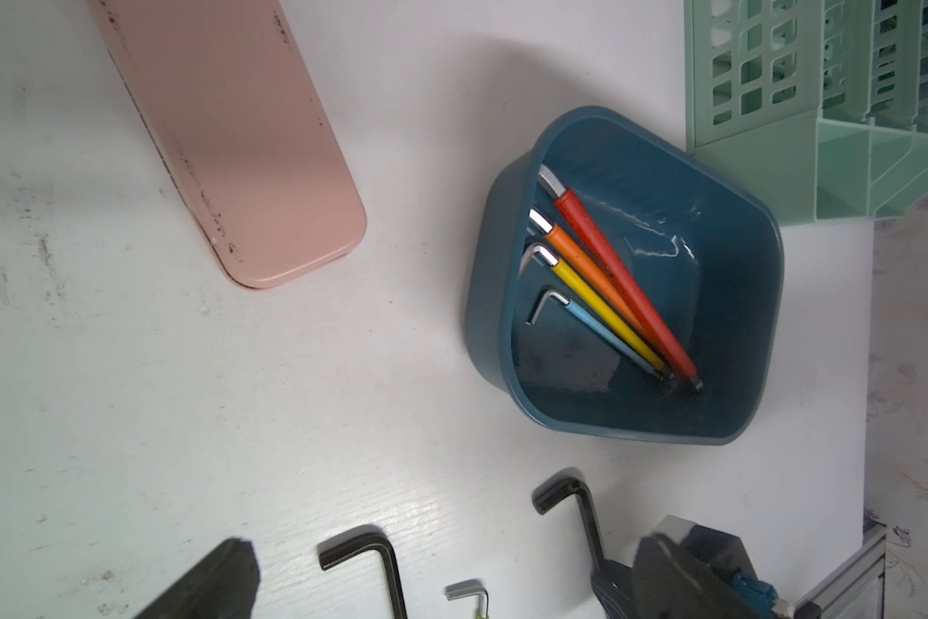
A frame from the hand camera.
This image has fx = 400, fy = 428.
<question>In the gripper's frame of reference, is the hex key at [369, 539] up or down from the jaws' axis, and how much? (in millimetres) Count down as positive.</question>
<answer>125</answer>
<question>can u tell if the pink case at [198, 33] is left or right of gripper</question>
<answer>left</answer>
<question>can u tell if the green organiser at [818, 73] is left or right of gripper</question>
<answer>right</answer>
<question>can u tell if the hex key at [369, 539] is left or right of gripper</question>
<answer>left</answer>
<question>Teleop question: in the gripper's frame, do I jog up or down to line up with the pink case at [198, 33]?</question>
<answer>up</answer>
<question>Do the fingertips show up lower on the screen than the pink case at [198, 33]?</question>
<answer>yes</answer>
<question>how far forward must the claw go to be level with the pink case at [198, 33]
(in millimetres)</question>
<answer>136</answer>
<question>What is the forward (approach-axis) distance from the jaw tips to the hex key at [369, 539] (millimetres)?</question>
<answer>97</answer>
